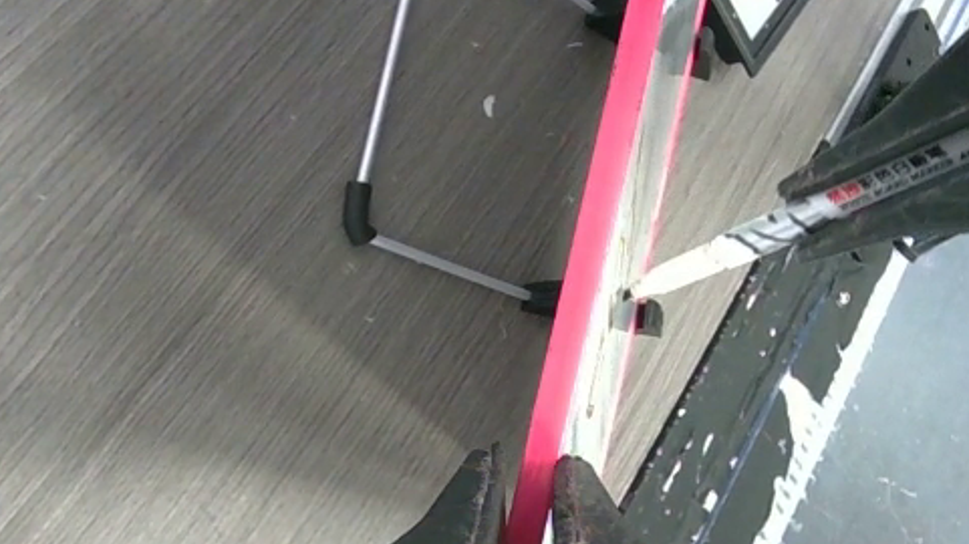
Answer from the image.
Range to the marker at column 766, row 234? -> Approximately 23.5 cm
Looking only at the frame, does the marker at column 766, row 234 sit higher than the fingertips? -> Yep
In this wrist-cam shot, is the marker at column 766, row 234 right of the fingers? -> Yep
